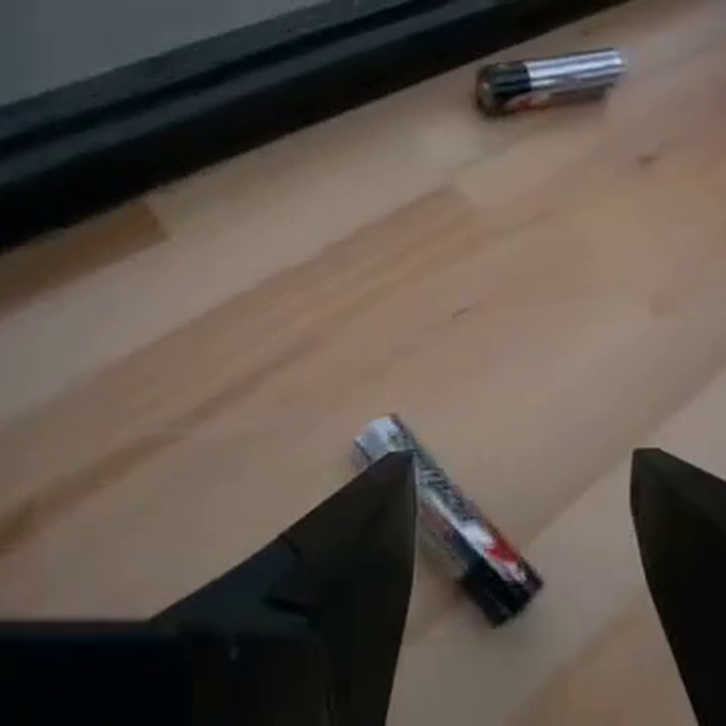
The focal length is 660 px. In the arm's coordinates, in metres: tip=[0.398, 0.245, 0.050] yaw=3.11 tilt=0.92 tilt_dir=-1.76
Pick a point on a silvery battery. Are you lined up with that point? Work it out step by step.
Silvery battery: at (495, 573)
Where the gripper would land if it went straight down: (471, 544)
Error right in the picture ≈ 0.004 m
Error up in the picture ≈ -0.006 m
Picture right, in the arm's axes = (cos(yaw), sin(yaw)) = (cos(3.11), sin(3.11)) = (-1.000, 0.032)
Picture up, in the arm's axes = (-sin(yaw), cos(yaw)) = (-0.032, -1.000)
Move = error right · picture right + error up · picture up = 0.004 · (-1.000, 0.032) + (-0.006) · (-0.032, -1.000) = (-0.004, 0.006) m
Target = tip + move = (0.398, 0.245) + (-0.004, 0.006) = (0.394, 0.251) m
Length of the move = √((-0.004)² + 0.006²) = 0.007 m
Lined up (within 0.02 m)? 0.007 < 0.02, so yes
